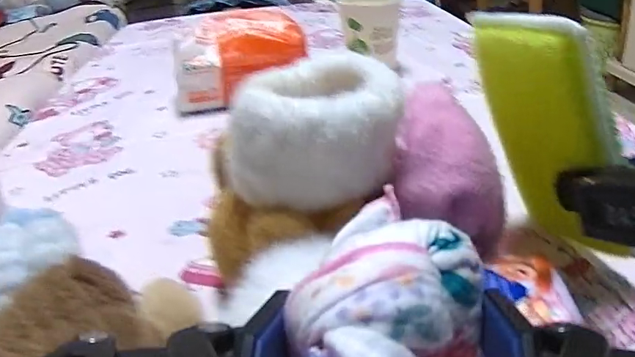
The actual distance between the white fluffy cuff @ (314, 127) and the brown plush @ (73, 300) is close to 0.092 meters.
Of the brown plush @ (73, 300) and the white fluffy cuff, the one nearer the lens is the brown plush.
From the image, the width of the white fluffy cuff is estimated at 0.057 meters.
